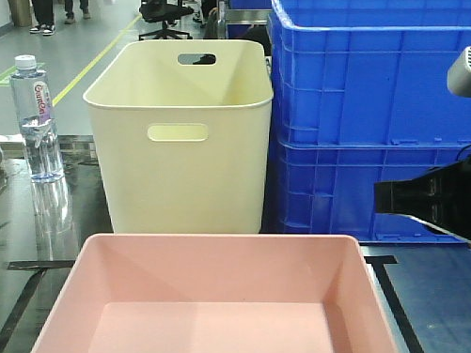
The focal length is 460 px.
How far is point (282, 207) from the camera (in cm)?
70.9
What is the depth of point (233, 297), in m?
0.587
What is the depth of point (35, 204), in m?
0.815
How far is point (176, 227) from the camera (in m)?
0.664
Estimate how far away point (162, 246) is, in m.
0.560
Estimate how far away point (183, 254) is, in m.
0.564
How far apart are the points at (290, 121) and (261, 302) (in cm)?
24.2
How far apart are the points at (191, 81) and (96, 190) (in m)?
0.282
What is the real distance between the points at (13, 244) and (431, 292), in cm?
61.0
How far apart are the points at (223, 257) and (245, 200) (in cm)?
11.0
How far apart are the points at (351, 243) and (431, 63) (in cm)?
25.2
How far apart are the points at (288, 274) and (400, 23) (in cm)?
53.9
